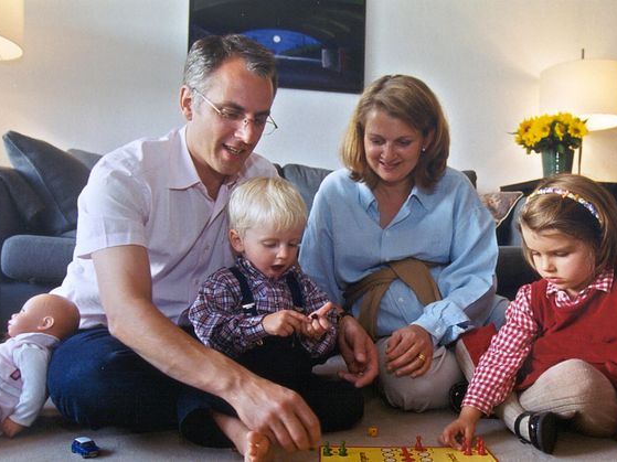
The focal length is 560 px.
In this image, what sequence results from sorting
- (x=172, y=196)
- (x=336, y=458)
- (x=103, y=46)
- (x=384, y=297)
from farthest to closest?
(x=103, y=46), (x=384, y=297), (x=172, y=196), (x=336, y=458)

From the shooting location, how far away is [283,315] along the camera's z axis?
1.02m

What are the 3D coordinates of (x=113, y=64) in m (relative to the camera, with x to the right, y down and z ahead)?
(-0.96, -0.82, 2.78)

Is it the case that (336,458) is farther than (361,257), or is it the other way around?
(361,257)

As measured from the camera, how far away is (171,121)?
111 inches

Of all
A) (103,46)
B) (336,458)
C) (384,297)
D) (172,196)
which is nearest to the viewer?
(336,458)

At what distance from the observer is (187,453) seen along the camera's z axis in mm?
1104

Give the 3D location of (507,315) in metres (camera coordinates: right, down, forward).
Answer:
(0.45, 0.19, 1.24)

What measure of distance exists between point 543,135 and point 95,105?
2.22m

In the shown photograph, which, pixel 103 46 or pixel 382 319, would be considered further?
pixel 103 46

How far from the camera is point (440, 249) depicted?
1509 millimetres

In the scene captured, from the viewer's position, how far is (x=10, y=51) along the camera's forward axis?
97.8 inches

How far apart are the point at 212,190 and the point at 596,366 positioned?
91cm

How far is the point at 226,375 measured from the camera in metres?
0.90

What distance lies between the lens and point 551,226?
1.07 meters

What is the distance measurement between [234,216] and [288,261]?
16 cm

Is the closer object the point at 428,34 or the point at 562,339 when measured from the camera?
the point at 562,339

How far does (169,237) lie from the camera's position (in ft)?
4.03

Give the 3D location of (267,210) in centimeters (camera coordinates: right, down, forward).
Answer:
(-8, -4, 116)

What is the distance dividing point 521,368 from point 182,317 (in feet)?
2.55

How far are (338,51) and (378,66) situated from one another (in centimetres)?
24

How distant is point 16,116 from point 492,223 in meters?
2.31

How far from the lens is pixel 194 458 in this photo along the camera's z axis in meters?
1.08
